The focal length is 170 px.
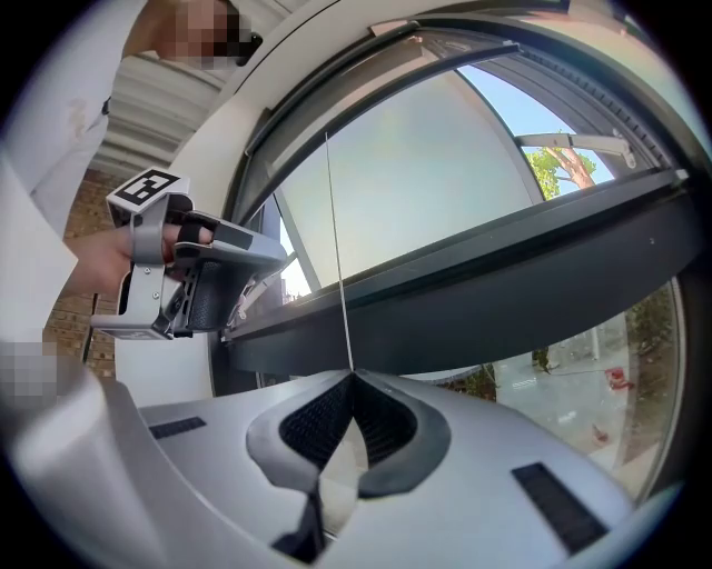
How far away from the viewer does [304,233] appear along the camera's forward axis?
650 mm

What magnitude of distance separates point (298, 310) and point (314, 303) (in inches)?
1.05

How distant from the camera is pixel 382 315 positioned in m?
0.15

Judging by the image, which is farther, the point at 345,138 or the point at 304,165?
the point at 304,165

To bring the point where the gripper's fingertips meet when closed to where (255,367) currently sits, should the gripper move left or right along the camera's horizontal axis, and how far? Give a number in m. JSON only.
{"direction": "left", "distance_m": 0.179}

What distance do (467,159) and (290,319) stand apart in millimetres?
582

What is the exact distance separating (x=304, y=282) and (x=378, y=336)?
1.730ft

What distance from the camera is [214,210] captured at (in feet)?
1.52

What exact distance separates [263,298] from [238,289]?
38.3cm

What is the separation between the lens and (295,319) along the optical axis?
19.5 centimetres

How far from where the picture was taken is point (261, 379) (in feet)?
1.33

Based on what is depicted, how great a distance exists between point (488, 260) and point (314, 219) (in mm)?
624

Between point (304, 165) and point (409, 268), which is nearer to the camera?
point (409, 268)

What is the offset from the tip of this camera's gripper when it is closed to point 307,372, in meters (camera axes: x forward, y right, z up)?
(0.089, -0.052, -0.055)

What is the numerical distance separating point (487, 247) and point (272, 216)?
72.4 cm

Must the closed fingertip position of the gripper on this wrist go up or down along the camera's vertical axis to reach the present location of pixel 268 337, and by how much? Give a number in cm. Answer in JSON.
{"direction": "down", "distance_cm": 2.9}

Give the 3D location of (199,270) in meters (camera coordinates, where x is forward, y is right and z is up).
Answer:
(0.130, -0.151, 0.016)

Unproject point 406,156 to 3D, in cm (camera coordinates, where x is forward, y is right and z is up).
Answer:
(42.6, 16.1, 40.2)

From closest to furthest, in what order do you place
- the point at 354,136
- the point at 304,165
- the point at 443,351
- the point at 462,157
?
the point at 443,351 → the point at 462,157 → the point at 354,136 → the point at 304,165

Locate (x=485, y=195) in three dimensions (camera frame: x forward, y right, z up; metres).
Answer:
(0.353, 0.356, 0.250)

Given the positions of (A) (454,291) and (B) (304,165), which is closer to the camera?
(A) (454,291)

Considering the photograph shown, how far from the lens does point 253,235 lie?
0.15 m

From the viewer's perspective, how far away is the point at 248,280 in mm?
160

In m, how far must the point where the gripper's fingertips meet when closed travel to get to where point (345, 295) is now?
0.07

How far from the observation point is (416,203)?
17.70 inches

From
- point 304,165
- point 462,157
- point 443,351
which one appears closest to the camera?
point 443,351

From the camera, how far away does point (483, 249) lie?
96 millimetres
